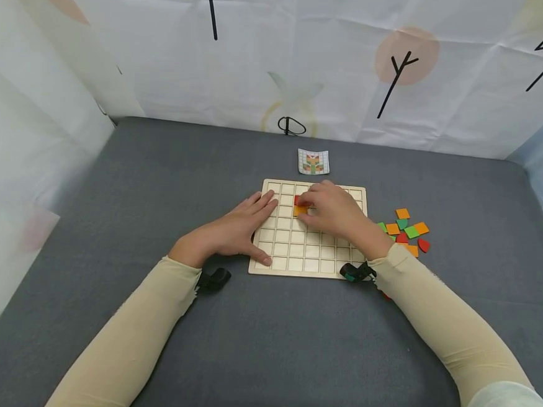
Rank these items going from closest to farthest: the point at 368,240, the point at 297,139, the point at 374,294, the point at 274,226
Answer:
1. the point at 368,240
2. the point at 374,294
3. the point at 274,226
4. the point at 297,139

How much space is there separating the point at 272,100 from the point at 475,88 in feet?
1.378

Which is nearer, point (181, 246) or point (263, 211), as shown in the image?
point (181, 246)

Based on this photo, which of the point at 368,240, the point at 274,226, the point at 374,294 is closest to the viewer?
the point at 368,240

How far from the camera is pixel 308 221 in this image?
0.543m

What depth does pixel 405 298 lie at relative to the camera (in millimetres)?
411

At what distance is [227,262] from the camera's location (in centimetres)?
53.5

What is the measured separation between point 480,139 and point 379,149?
0.240 meters

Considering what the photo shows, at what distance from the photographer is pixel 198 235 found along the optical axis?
45.8 cm

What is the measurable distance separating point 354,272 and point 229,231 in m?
0.218

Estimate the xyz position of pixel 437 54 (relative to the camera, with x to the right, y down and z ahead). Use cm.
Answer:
(29.5, -29.7, 47.2)

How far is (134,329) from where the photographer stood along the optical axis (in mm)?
407

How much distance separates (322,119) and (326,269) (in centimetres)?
36.7

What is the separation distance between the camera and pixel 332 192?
501 mm

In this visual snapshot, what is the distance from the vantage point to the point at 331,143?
2.271 feet

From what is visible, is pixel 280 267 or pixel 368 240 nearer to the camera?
pixel 368 240

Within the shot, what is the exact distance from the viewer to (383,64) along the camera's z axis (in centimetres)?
50.5

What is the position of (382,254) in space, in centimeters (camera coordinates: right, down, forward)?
(17.2, 8.9, 43.4)

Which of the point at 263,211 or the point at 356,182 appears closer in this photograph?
the point at 263,211

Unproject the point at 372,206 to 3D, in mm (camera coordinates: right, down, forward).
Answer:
(215, 8, 597)

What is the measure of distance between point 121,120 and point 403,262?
70.4 cm

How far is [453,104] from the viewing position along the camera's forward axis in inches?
22.12

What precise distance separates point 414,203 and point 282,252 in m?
0.311
